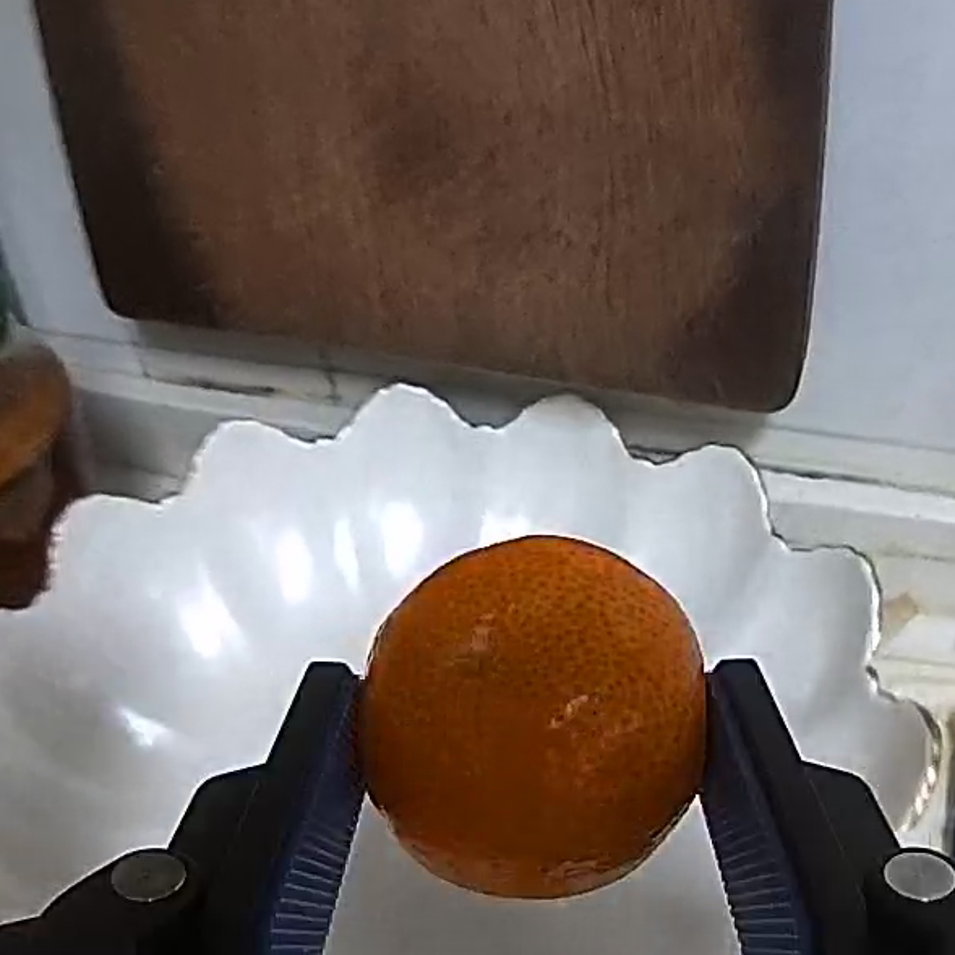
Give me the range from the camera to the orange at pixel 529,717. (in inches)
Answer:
4.1 inches.
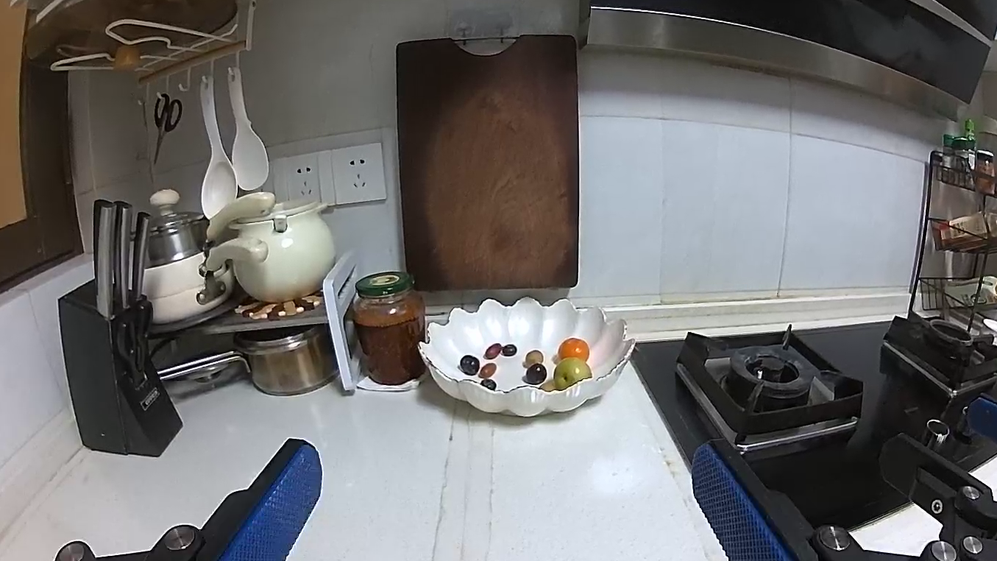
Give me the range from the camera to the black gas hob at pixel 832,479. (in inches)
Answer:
14.5 inches.
